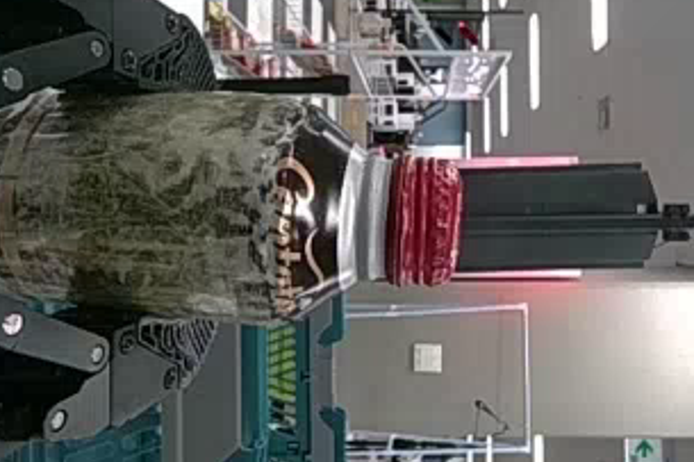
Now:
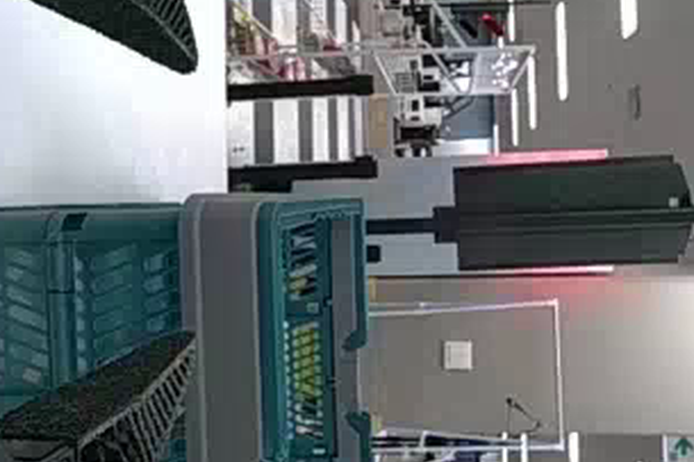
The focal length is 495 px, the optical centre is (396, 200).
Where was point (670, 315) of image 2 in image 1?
[634, 319]
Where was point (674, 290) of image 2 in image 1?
[637, 295]
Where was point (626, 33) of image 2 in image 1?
[597, 46]
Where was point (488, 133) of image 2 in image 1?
[460, 139]
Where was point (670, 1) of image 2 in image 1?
[639, 15]
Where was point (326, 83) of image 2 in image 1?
[301, 81]
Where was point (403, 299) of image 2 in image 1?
[376, 301]
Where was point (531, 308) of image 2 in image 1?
[501, 311]
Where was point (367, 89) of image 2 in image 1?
[343, 90]
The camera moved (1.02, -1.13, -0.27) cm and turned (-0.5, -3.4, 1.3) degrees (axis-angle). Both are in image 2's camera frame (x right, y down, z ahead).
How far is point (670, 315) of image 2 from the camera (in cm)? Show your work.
Match in image 1: (634, 319)
Lens distortion: small
Corrected for the turn = (634, 319) rotated by (0.5, 3.4, -1.3) degrees = (673, 312)
Parallax in x = 673 − 670 = 3 px, too small to triangulate
Depth ≈ 215.6 cm
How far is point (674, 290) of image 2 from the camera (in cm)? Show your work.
Match in image 1: (637, 295)
Lens distortion: small
Corrected for the turn = (637, 295) rotated by (0.5, 3.4, -1.3) degrees = (676, 287)
Parallax in y = 287 − 290 = -3 px, too small to triangulate
Depth ≈ 215.8 cm
